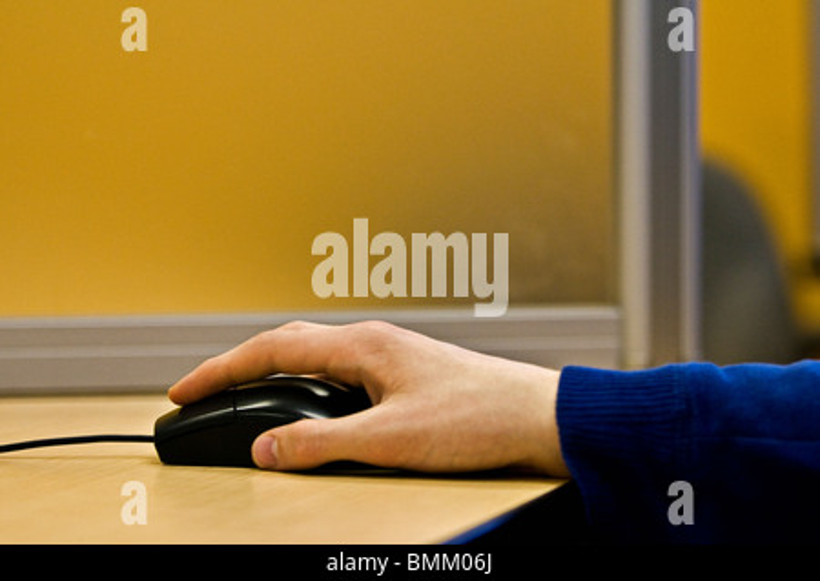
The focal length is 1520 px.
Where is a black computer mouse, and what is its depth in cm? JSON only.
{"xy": [246, 417], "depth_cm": 70.4}
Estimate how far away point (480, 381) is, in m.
0.688
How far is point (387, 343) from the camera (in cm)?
71.8
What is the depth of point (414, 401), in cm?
68.7
